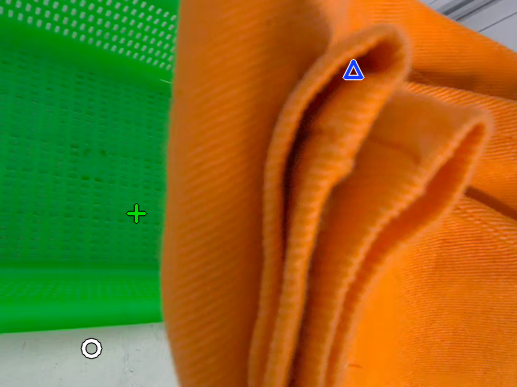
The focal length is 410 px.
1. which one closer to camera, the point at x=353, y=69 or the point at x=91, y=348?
the point at x=353, y=69
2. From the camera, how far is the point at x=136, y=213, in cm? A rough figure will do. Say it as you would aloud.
forty centimetres
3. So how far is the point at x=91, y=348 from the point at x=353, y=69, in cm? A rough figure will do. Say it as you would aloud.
thirty-six centimetres
